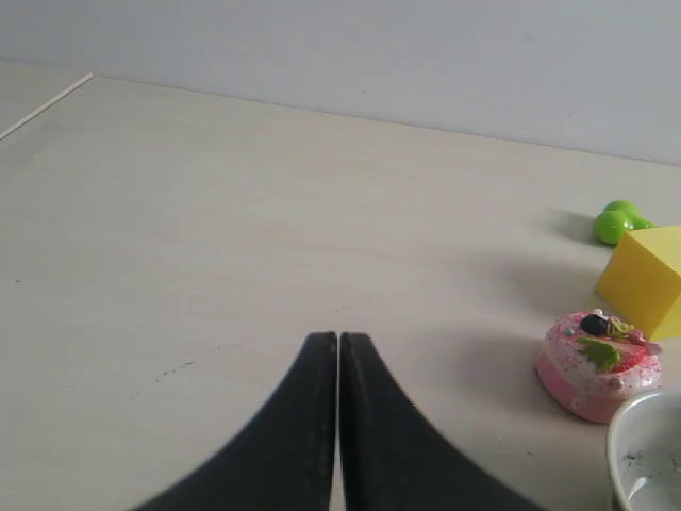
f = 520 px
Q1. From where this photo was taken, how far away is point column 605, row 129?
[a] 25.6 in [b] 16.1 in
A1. [a] 25.6 in

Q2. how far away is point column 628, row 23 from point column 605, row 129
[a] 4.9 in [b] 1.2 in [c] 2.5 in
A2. [a] 4.9 in

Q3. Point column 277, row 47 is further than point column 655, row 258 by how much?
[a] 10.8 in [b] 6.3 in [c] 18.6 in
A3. [a] 10.8 in

